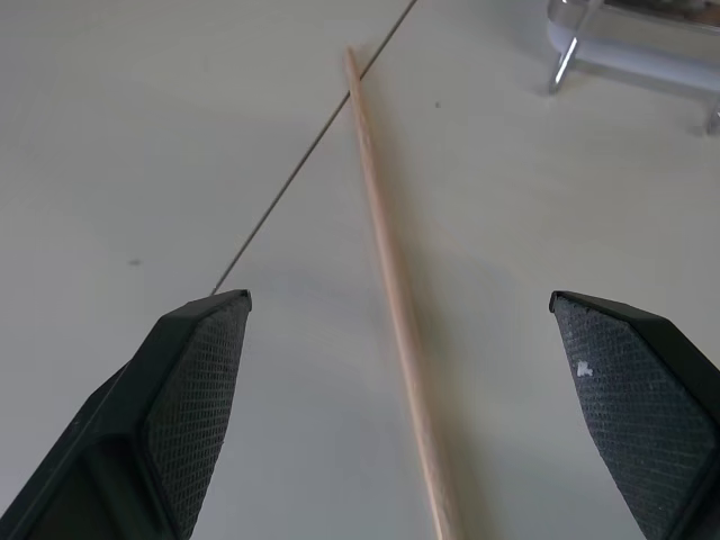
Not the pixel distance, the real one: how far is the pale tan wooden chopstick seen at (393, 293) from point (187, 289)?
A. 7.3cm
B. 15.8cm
A.
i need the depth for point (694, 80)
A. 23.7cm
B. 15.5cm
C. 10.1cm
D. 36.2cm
B.
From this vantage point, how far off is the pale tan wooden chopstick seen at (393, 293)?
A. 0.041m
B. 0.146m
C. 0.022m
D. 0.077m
B.
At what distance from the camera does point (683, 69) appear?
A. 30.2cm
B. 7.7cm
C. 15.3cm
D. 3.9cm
C.
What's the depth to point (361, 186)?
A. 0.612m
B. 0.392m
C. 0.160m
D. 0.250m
C.
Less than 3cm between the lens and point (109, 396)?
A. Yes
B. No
B.
